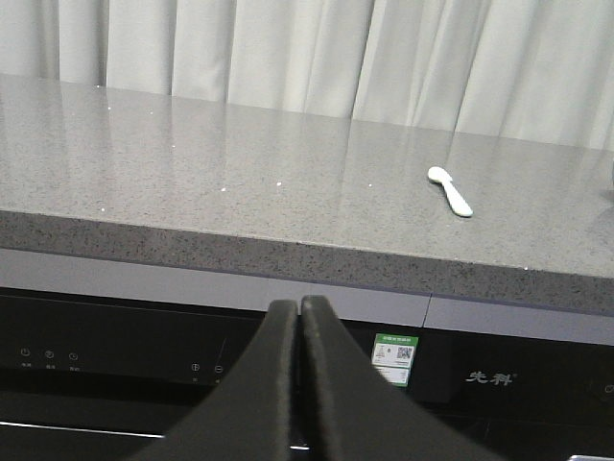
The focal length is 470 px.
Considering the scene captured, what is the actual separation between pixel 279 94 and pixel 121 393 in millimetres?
694

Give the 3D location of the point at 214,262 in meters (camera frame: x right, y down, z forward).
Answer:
(-0.076, 0.048, 0.453)

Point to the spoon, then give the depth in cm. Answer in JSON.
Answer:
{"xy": [450, 190], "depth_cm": 61.4}

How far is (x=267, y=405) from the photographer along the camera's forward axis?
7.4cm

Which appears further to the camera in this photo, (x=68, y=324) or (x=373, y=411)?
(x=68, y=324)

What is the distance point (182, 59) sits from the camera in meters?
0.994

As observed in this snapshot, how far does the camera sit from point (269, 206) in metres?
0.515

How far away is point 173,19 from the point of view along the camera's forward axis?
97.2cm

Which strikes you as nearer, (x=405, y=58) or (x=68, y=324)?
(x=68, y=324)

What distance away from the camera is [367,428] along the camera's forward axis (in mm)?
66

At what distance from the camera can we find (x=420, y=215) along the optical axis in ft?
1.784

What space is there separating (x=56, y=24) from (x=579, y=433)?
1.146 m

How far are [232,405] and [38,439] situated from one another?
0.561 meters

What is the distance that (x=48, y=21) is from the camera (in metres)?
1.019

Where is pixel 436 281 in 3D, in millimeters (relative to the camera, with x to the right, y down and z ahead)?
(133, 66, 459)

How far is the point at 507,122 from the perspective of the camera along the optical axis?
105.1 centimetres

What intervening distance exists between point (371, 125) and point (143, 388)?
2.234 ft

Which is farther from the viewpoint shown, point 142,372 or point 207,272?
point 142,372
